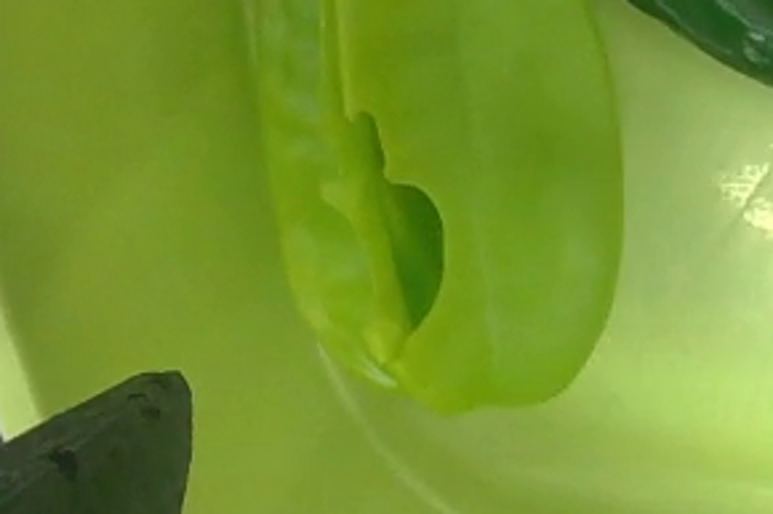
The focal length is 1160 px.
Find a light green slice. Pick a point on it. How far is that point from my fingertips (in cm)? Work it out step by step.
Where the fingertips would meet: at (523, 409), depth ≈ 14.9 cm
Light green slice: at (446, 155), depth ≈ 16.6 cm
Ahead = object depth − fingertip depth = 16.6 − 14.9 = 1.7 cm
Right of the fingertips ≈ -1.1 cm
Down from the fingertips ≈ -3.4 cm
Distance = √(ahead² + right² + down²) = √(1.7² + (-1.1)² + (-3.4)²) = 4.0 cm
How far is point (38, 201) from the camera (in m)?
0.160
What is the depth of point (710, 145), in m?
0.204
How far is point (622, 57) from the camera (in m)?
0.201
